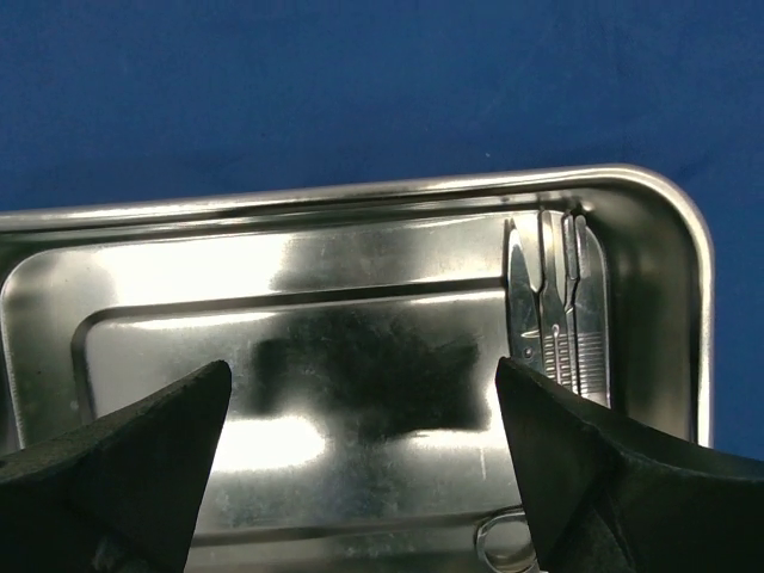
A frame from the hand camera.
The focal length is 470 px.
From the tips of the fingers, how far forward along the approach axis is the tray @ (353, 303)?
Roughly 29 millimetres.

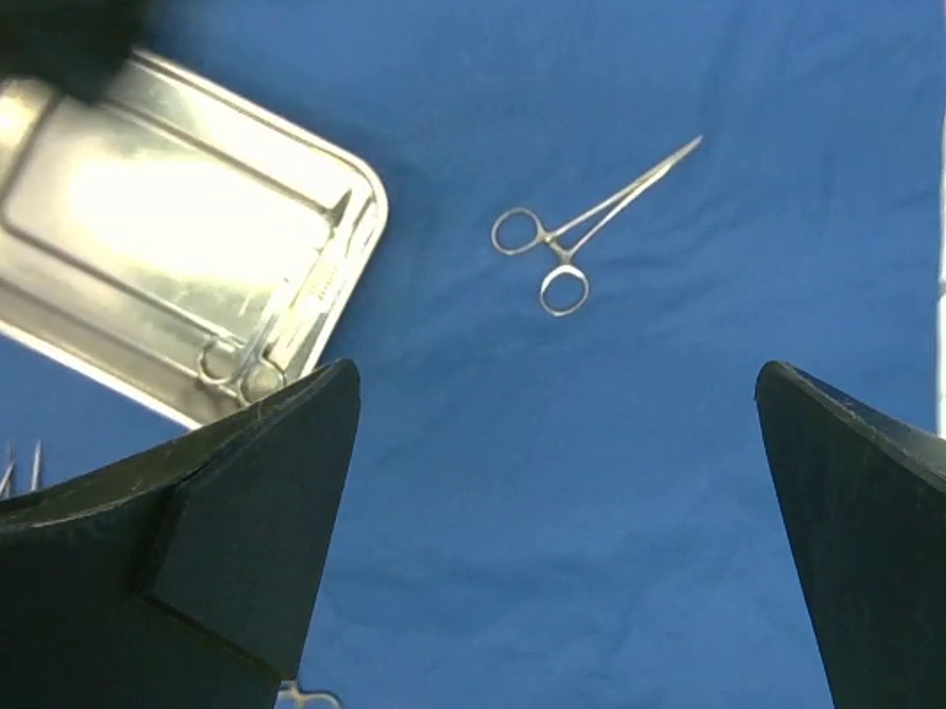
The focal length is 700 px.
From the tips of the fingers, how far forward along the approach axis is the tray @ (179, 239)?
Roughly 187 millimetres.

